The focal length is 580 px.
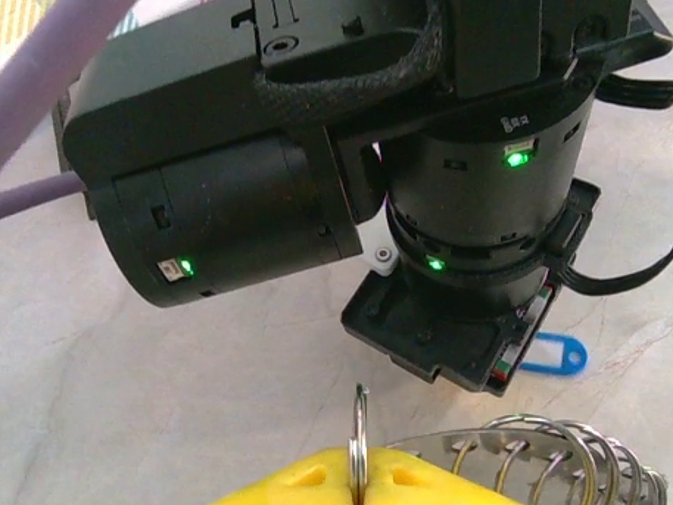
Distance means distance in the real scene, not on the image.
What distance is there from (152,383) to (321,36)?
273 mm

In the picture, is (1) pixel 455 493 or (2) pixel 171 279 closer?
(1) pixel 455 493

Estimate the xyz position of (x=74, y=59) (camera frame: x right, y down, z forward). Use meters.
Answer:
(-0.039, -0.029, 0.088)

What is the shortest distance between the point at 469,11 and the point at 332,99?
0.106 feet

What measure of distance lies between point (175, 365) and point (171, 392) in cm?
1.8

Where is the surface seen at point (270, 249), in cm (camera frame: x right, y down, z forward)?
(-1.6, -0.1, 14.2)

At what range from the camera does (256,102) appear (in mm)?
126

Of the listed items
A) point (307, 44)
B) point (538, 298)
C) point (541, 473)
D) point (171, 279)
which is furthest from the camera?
point (541, 473)

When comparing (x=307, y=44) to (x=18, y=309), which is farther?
(x=18, y=309)

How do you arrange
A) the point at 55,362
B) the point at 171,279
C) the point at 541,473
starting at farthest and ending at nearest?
the point at 55,362
the point at 541,473
the point at 171,279

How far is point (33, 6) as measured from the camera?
56.2 centimetres

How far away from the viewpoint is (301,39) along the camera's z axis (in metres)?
0.123

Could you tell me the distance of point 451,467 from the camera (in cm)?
26.5

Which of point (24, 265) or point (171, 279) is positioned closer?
point (171, 279)

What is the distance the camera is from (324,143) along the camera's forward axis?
0.430ft

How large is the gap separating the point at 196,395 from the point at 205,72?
0.244m

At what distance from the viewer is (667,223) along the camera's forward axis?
0.340m

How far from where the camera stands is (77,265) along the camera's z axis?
0.431m

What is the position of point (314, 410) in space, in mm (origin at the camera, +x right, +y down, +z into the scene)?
(-12, 84, 307)

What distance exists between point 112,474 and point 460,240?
241 mm

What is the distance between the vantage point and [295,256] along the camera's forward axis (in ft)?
0.476

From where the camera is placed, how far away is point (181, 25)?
0.141m

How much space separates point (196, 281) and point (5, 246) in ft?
1.297
